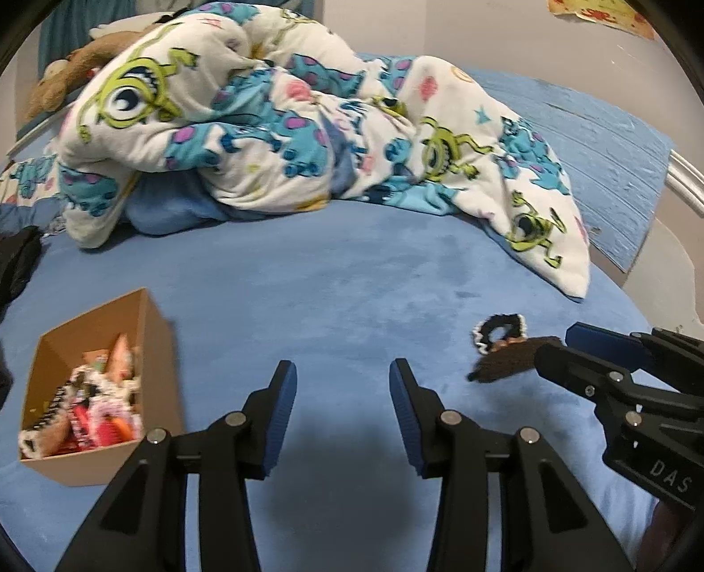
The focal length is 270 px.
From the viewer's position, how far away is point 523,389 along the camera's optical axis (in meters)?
0.237

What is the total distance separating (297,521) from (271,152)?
0.527m

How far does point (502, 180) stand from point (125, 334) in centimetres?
67.7

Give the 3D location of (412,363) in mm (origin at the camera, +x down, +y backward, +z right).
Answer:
(79, -269, 63)

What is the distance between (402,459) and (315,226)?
39.3 centimetres

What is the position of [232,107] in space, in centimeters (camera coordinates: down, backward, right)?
(-34.0, -39.9, -22.0)

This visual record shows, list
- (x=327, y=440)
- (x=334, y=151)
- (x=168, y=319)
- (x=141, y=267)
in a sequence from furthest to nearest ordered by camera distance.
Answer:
(x=334, y=151), (x=141, y=267), (x=168, y=319), (x=327, y=440)

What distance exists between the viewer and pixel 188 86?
0.297m

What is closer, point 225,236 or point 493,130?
point 225,236

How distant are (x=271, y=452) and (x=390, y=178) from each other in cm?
58.4

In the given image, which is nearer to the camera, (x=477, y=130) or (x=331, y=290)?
(x=331, y=290)

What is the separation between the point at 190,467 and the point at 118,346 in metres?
0.207

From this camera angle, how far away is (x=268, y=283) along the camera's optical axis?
14.15 inches

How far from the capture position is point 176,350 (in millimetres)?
268

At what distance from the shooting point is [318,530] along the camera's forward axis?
0.146m

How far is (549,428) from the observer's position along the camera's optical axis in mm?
198

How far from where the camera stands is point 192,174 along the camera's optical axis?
426 mm

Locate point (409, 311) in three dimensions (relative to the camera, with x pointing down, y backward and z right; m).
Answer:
(0.031, -0.323, 0.069)

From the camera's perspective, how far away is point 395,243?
1.432 ft

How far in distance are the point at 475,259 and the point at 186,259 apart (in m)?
0.481

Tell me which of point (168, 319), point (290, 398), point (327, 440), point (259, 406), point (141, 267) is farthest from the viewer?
point (141, 267)

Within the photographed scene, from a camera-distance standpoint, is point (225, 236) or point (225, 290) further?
point (225, 236)

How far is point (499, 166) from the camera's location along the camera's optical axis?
0.482m
